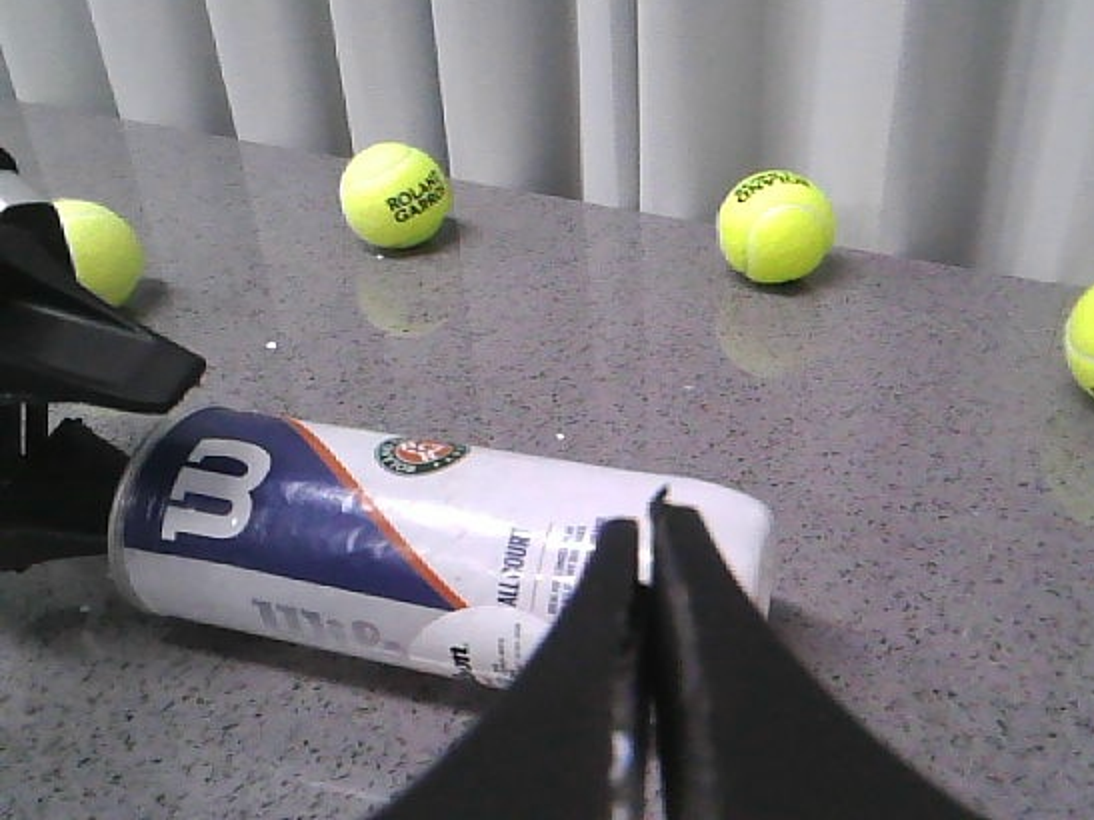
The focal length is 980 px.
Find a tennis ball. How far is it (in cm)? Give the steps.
Pixel: (775, 221)
Edges: (734, 268), (814, 187)
Size in pixels = √((814 − 734)² + (268 − 187)²) = 114 px
Physical size ≈ 6.6 cm
Distance from the camera = focal length × physical size / size in pixels = 980 × 6.6 / 114 = 56.7 cm
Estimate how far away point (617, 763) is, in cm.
6.8
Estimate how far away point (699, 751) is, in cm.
7.0
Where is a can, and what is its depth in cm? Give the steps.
Pixel: (429, 555)
Edges: (422, 671), (457, 445)
Size in pixels = √((457 − 422)² + (671 − 445)²) = 229 px
Physical size ≈ 6.8 cm
Distance from the camera = focal length × physical size / size in pixels = 980 × 6.8 / 229 = 29.1 cm
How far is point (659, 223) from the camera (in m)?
0.687
